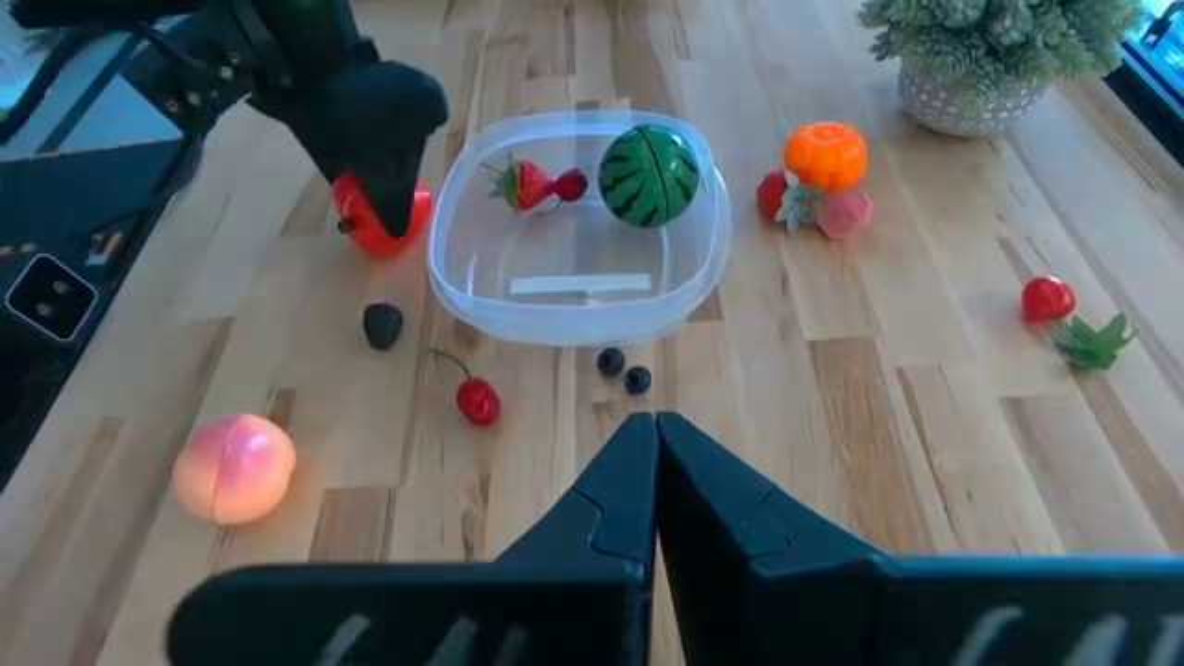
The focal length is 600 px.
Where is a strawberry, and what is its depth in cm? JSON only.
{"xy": [528, 182], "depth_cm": 37.9}
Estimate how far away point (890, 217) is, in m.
0.399
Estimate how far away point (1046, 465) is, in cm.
29.2
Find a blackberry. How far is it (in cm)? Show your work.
Pixel: (385, 324)
Endpoints: (382, 304), (382, 350)
Size in pixels = 350 - 304 = 46 px
Real size ≈ 2.8 cm
Distance = focal length × real size / size in pixels = 600 × 2.8 / 46 = 36.5 cm
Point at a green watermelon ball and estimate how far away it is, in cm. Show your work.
Pixel: (652, 174)
Endpoints: (606, 204), (689, 149)
Size in pixels = √((689 - 606)² + (204 - 149)²) = 100 px
Real size ≈ 5.8 cm
Distance = focal length × real size / size in pixels = 600 × 5.8 / 100 = 34.8 cm
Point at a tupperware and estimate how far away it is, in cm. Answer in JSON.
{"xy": [576, 234], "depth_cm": 41.0}
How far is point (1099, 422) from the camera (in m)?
0.303
